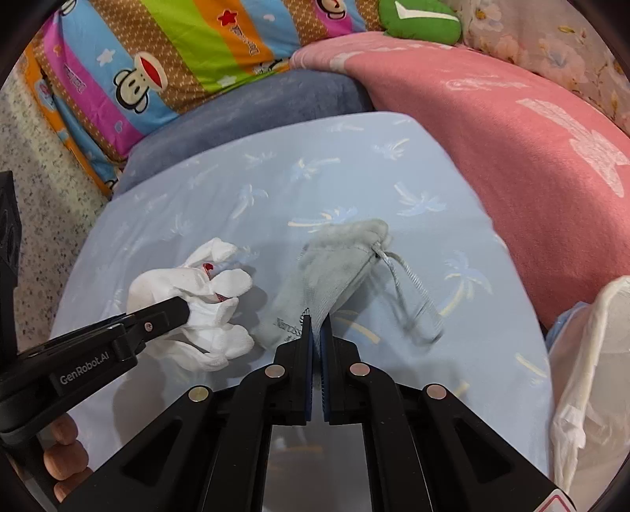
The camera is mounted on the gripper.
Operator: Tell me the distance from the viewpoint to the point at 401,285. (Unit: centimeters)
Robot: 15.6 centimeters
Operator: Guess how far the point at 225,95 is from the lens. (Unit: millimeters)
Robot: 653 millimeters
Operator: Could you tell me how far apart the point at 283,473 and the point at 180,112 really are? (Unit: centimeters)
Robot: 96.8 centimeters
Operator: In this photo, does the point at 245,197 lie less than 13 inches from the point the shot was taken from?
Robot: Yes
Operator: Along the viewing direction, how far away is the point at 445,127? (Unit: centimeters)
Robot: 30.6 centimeters
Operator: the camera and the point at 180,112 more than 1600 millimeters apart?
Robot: No
